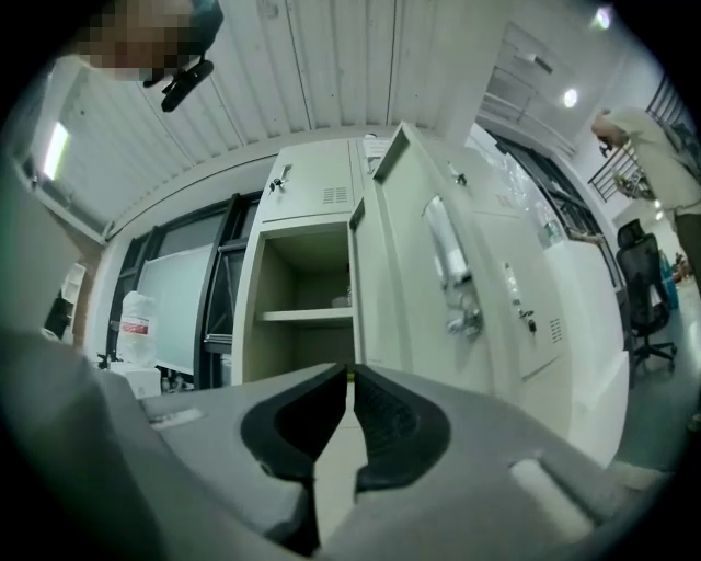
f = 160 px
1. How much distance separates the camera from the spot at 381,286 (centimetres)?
approx. 24.2 centimeters
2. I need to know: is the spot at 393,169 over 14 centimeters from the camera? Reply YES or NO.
YES
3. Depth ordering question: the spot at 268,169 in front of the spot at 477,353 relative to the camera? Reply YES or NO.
NO
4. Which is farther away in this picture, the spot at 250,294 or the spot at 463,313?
the spot at 250,294
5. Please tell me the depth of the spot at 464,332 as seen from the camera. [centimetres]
approx. 10.7 centimeters
